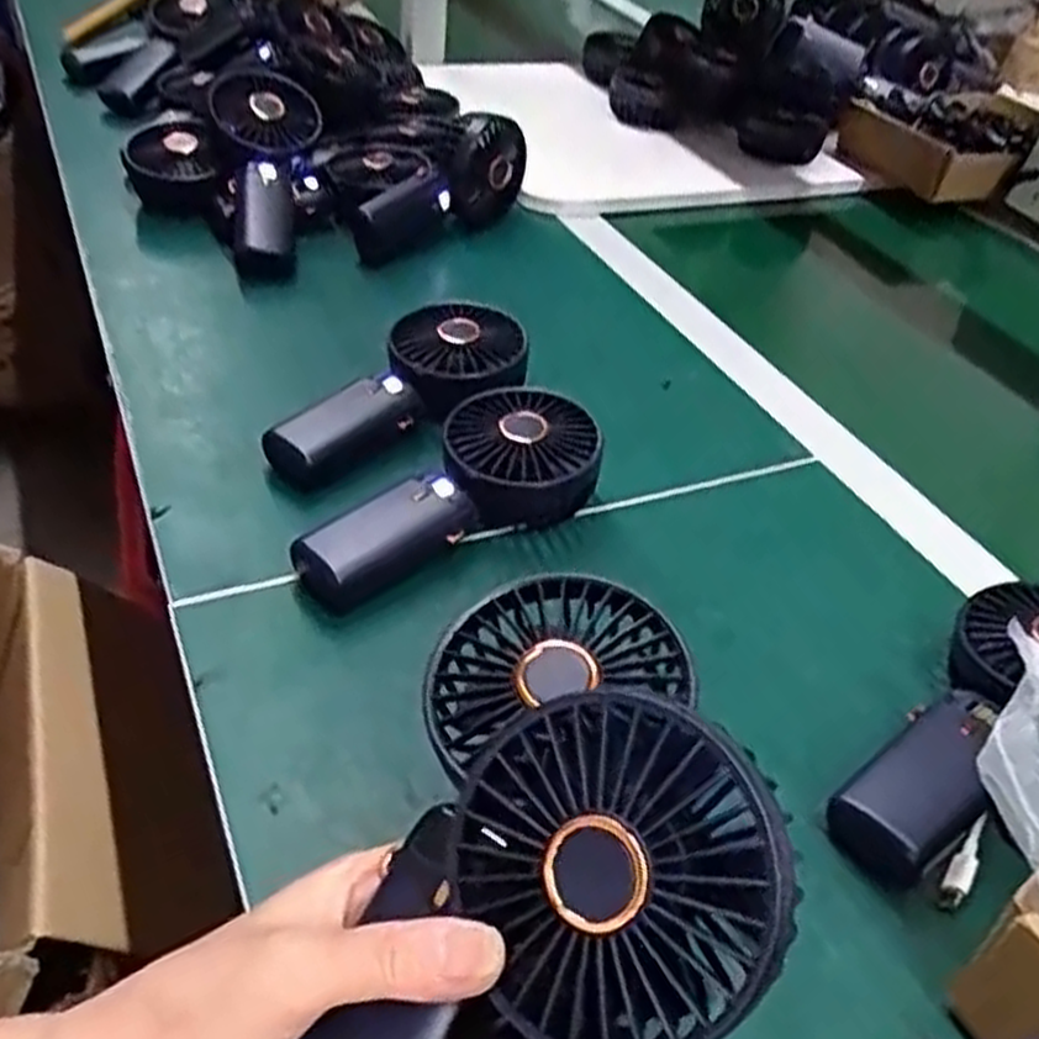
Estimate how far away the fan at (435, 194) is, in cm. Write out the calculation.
Opposite edges: (362, 264), (519, 128)
True span ≈ 17.4 cm
Span in pixels = sqrt((519 - 362)^2 + (264 - 128)^2) = 208 px
Focal length ≈ 980 px
Depth = focal length * true span / span in pixels = 980 * 17.4 / 208 = 82.0 cm
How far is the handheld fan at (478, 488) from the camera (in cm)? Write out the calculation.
Opposite edges: (290, 556), (598, 425)
True span ≈ 18.3 cm
Span in pixels = sqrt((598 - 290)^2 + (556 - 425)^2) = 335 px
Depth = focal length * true span / span in pixels = 980 * 18.3 / 335 = 53.5 cm
